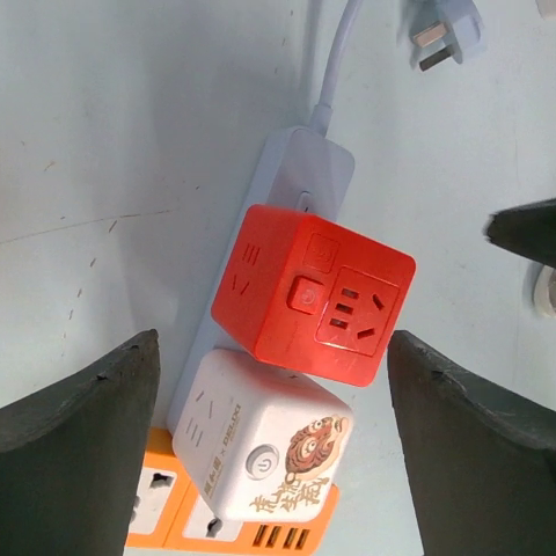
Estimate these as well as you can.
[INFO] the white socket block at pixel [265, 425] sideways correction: 0.3 cm left
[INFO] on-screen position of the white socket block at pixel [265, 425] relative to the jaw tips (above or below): below
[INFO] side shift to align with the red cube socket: 1.5 cm right
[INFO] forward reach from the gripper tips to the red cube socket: 4.0 cm
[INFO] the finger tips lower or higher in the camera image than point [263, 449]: higher
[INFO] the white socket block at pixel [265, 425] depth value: 19.7 cm
